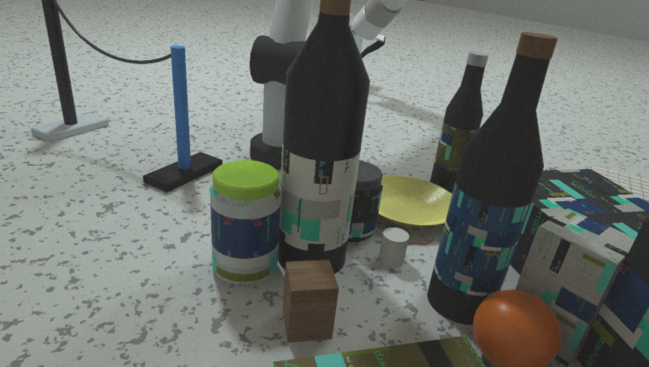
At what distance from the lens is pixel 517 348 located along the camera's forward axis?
40.0 centimetres

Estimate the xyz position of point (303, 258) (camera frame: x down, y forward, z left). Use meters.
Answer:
(0.088, 0.524, 0.024)

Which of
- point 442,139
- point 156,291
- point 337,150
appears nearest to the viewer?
point 337,150

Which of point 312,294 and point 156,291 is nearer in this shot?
point 312,294

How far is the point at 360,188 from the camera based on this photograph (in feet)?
1.87

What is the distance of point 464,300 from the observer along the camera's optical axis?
18.75 inches

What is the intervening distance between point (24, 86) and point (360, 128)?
97.4 cm

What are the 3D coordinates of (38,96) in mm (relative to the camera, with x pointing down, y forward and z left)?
(-196, 1014, 645)

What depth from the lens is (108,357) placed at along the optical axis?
0.41 metres

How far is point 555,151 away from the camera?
1005 mm

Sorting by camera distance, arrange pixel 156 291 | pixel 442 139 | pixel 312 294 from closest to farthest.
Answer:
pixel 312 294 → pixel 156 291 → pixel 442 139

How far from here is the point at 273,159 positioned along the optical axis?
782 millimetres

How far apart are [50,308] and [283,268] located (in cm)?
24.8

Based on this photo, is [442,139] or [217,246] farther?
[442,139]

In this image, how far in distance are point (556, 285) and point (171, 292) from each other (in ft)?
1.32

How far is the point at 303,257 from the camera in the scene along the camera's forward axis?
52.3 cm

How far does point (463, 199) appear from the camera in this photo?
0.44 metres

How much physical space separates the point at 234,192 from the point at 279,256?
0.13 m

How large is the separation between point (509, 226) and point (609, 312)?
0.12 m

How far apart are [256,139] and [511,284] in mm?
489

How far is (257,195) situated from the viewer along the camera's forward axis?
1.513 ft

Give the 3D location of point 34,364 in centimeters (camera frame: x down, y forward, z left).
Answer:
(16.0, 39.8, 25.7)
